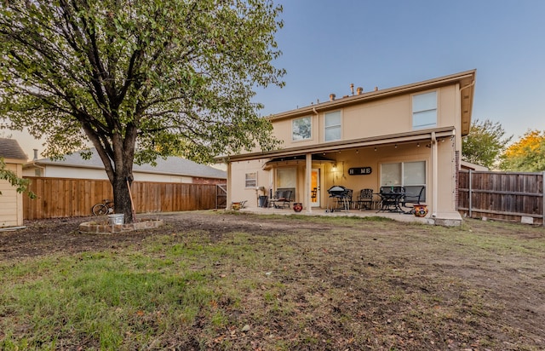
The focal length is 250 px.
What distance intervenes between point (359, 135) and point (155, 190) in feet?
37.1

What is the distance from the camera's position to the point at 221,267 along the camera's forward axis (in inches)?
146

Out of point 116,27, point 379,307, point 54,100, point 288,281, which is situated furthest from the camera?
point 54,100

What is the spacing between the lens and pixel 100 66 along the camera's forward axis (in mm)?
6039

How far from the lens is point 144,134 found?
8148 millimetres

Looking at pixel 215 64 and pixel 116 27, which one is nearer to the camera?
pixel 116 27

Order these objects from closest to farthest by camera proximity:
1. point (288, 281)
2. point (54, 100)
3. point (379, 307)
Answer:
point (379, 307), point (288, 281), point (54, 100)

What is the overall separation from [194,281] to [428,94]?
10620mm

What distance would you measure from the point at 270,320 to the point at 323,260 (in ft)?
6.56

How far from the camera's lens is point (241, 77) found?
782 centimetres

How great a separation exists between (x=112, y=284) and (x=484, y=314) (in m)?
3.94

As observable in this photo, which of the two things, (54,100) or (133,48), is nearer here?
(133,48)

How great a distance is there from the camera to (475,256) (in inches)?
174

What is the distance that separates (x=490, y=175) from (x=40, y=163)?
69.8ft

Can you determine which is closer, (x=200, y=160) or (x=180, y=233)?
(x=180, y=233)

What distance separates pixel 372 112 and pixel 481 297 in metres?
9.38

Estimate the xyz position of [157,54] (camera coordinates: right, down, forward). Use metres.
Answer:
(-2.71, -2.87, 5.90)

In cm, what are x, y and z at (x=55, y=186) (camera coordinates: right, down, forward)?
(-953, 47, 1095)

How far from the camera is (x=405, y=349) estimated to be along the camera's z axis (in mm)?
1865

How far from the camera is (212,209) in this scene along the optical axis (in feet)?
54.1

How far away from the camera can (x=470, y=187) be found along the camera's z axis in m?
10.3

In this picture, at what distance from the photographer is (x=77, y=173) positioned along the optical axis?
14758 millimetres

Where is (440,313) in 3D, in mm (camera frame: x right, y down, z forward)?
(1612, 1326, 2387)
